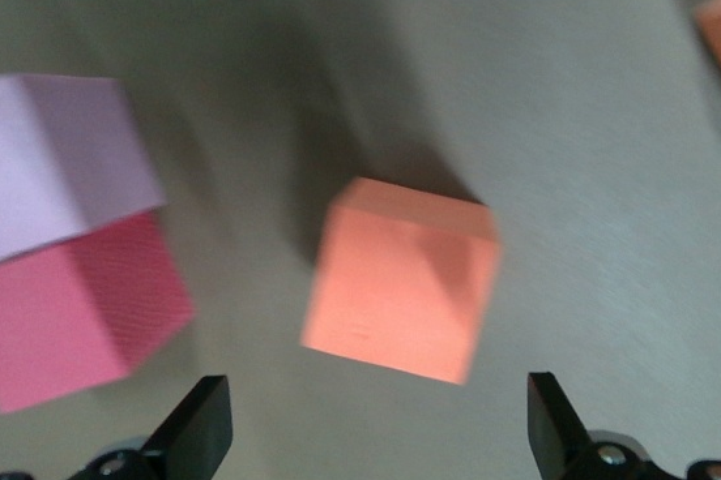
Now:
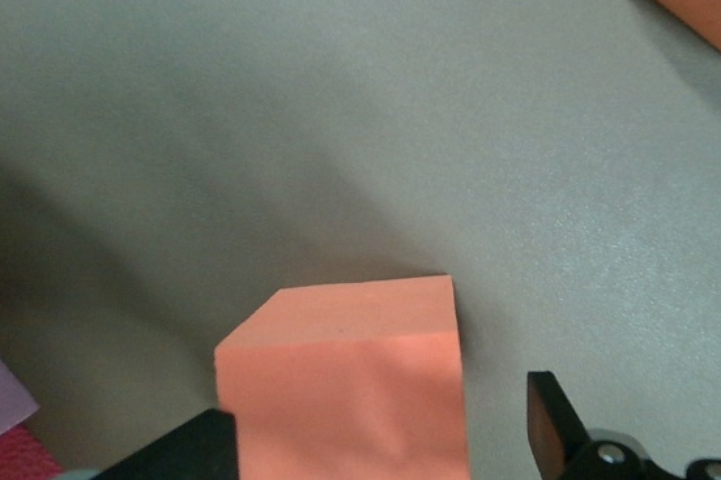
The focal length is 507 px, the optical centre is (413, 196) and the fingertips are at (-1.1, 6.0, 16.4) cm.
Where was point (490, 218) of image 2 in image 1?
[530, 176]
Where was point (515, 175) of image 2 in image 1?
[560, 151]
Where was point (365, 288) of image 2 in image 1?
[428, 197]
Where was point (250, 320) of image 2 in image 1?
[346, 189]
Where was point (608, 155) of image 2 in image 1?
[633, 160]
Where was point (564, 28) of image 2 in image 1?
[638, 52]
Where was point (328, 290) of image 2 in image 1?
[401, 187]
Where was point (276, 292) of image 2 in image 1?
[361, 176]
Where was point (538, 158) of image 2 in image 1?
[581, 144]
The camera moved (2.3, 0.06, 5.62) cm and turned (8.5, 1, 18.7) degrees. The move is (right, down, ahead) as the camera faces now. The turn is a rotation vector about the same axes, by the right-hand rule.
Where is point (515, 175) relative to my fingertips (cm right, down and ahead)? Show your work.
Same point in image 1: (560, 151)
Lens distortion: small
Without the rotation = (560, 151) rotated by (-8.5, -1, -18.7) degrees = (540, 182)
Disparity in x = 540 - 515 = 25 px
Pixels from centre = 540 - 413 = 127 px
Depth = (focal length * move right - pixels from centre * move ahead) / disparity = (507 * 2.3 - 127 * 5.62) / 25 = (1166.1 - 713.74) / 25 = 452.36 / 25 = 18.1 cm
Right of the camera = (x - centre x) * depth / focal length = (515 - 413) * 18.1 / 507 = 3.6 cm
Down from the camera = (y - centre y) * depth / focal length = (175 - 196) * 18.1 / 507 = -0.7 cm
From the fingertips = (right, down, depth) - fingertips = (3.6, -0.7, 18.1) - (-1.1, 6.0, 16.4) = (4.7, -6.7, 1.7) cm
Would closing now pinch that exact spot? no
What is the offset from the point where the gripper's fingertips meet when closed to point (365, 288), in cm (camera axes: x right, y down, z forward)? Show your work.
Same point in image 1: (428, 197)
Lens distortion: small
Without the rotation = (428, 197) rotated by (-8.5, -1, -18.7) degrees = (431, 268)
Disparity in x = 431 - 365 = 66 px
Pixels from centre = 431 - 413 = 18 px
Depth = (focal length * move right - pixels from centre * move ahead) / disparity = (507 * 2.3 - 18 * 5.62) / 66 = (1166.1 - 101.16) / 66 = 1064.94 / 66 = 16.1 cm
Right of the camera = (x - centre x) * depth / focal length = (365 - 413) * 16.1 / 507 = -1.5 cm
Down from the camera = (y - centre y) * depth / focal length = (288 - 196) * 16.1 / 507 = 2.9 cm
From the fingertips = (right, down, depth) - fingertips = (-1.5, 2.9, 16.1) - (-1.1, 6.0, 16.4) = (-0.4, -3.1, -0.3) cm
Would closing now pinch that exact spot? no
